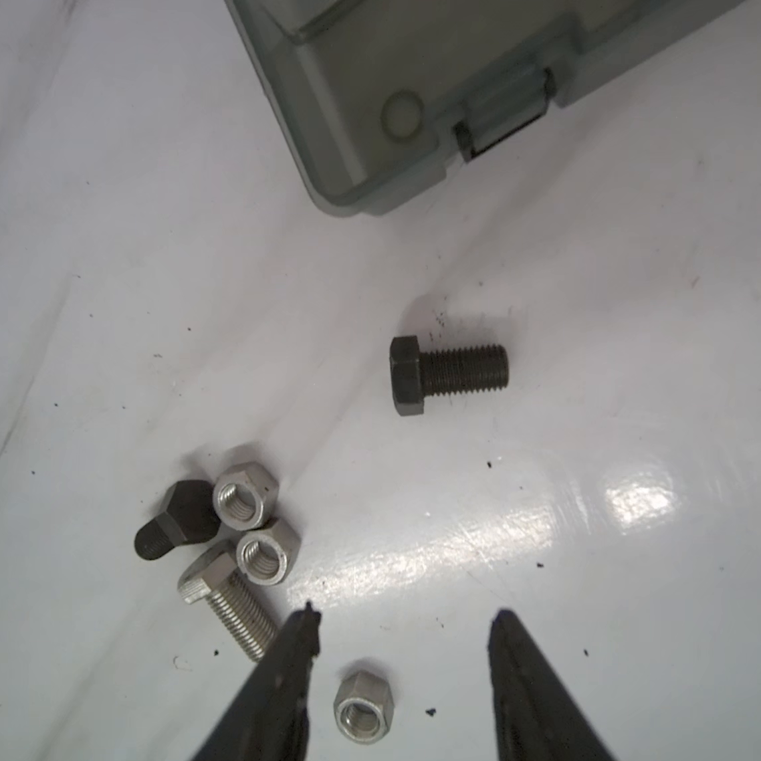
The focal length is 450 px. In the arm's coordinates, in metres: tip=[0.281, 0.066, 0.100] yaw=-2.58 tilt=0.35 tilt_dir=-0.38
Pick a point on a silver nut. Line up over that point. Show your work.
Silver nut: at (363, 707)
Spot straight below the gripper: (440, 473)
Offset right in the image ≈ -0.032 m
Offset up in the image ≈ -0.105 m
Image right, in the arm's axes = (cos(yaw), sin(yaw)) = (cos(-2.58), sin(-2.58)) = (-0.846, -0.533)
Image up, in the arm's axes = (-sin(yaw), cos(yaw)) = (0.533, -0.846)
Move = offset right × image right + offset up × image up = -0.032 × (-0.846, -0.533) + (-0.105) × (0.533, -0.846) = (-0.029, 0.106) m
Target = tip + move = (0.281, 0.066) + (-0.029, 0.106) = (0.252, 0.172) m
Distance to move = √((-0.029)² + 0.106²) = 0.110 m
Lined up to begin with (within 0.02 m)? 0.110 ≥ 0.02, so no
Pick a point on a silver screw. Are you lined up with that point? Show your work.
Silver screw: at (235, 610)
Spot straight below the gripper: (440, 473)
Offset right in the image ≈ -0.086 m
Offset up in the image ≈ -0.059 m
Image right, in the arm's axes = (cos(yaw), sin(yaw)) = (cos(-2.58), sin(-2.58)) = (-0.846, -0.533)
Image up, in the arm's axes = (-sin(yaw), cos(yaw)) = (0.533, -0.846)
Move = offset right × image right + offset up × image up = -0.086 × (-0.846, -0.533) + (-0.059) × (0.533, -0.846) = (0.041, 0.096) m
Target = tip + move = (0.281, 0.066) + (0.041, 0.096) = (0.322, 0.162) m
Distance to move = √(0.041² + 0.096²) = 0.104 m
Lined up (within 0.02 m)? 0.104 ≥ 0.02, so no
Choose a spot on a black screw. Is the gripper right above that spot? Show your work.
Black screw: at (176, 520)
Spot straight below the gripper: (440, 473)
Offset right in the image ≈ -0.102 m
Offset up in the image ≈ -0.017 m
Image right, in the arm's axes = (cos(yaw), sin(yaw)) = (cos(-2.58), sin(-2.58)) = (-0.846, -0.533)
Image up, in the arm's axes = (-sin(yaw), cos(yaw)) = (0.533, -0.846)
Move = offset right × image right + offset up × image up = -0.102 × (-0.846, -0.533) + (-0.017) × (0.533, -0.846) = (0.077, 0.069) m
Target = tip + move = (0.281, 0.066) + (0.077, 0.069) = (0.358, 0.135) m
Distance to move = √(0.077² + 0.069²) = 0.103 m
Lined up (within 0.02 m)? 0.103 ≥ 0.02, so no
